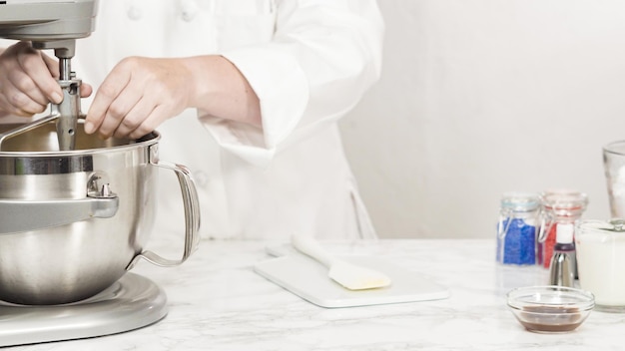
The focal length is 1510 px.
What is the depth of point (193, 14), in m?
2.299
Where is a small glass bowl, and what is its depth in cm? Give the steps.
Location: (550, 307)
Edges: (508, 306), (592, 308)
Size in pixels = sqrt((592 - 508)**2 + (308 - 306)**2) = 84 px
Real size ~ 9.8 cm
Distance = focal length * real size / size in pixels = 1510 * 9.8 / 84 = 176.2 cm
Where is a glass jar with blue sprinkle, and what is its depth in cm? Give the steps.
Location: (518, 228)
Edges: (514, 263), (521, 192)
Size in pixels = sqrt((521 - 514)**2 + (263 - 192)**2) = 71 px
Real size ~ 9.7 cm
Distance = focal length * real size / size in pixels = 1510 * 9.7 / 71 = 206.3 cm
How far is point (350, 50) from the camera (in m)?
2.249
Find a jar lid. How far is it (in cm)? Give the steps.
Location: (564, 199)
Edges: (540, 198), (587, 200)
Size in pixels = sqrt((587 - 540)**2 + (200 - 198)**2) = 47 px
Real size ~ 6.3 cm
Distance = focal length * real size / size in pixels = 1510 * 6.3 / 47 = 202.4 cm
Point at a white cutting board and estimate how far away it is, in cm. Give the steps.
Location: (339, 296)
Edges: (254, 268), (447, 292)
Size in pixels = sqrt((447 - 254)**2 + (292 - 268)**2) = 194 px
Real size ~ 24.9 cm
Distance = focal length * real size / size in pixels = 1510 * 24.9 / 194 = 193.8 cm
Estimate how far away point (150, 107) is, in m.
1.892
